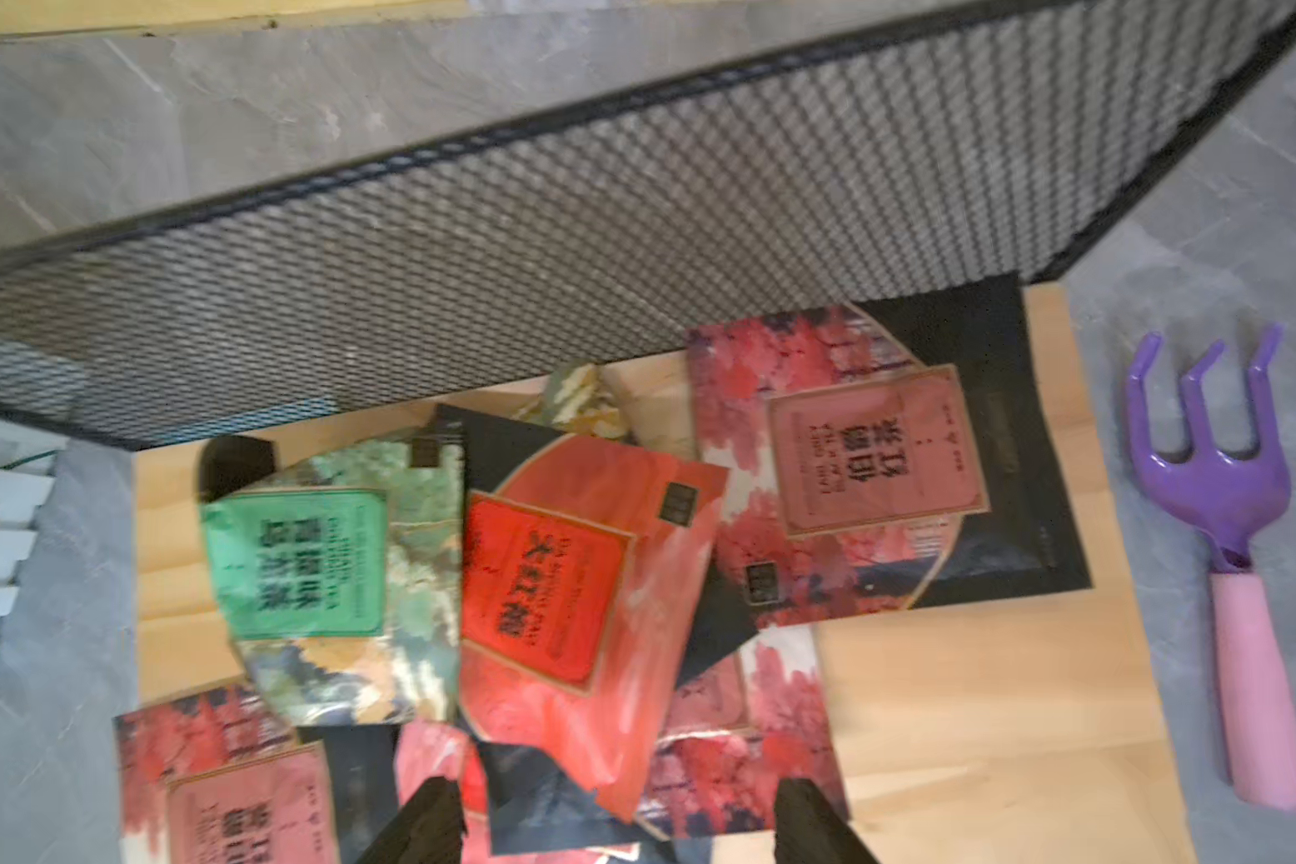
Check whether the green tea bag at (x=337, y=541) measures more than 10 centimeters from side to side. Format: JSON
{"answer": false}
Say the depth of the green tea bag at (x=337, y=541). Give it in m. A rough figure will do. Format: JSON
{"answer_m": 0.15}
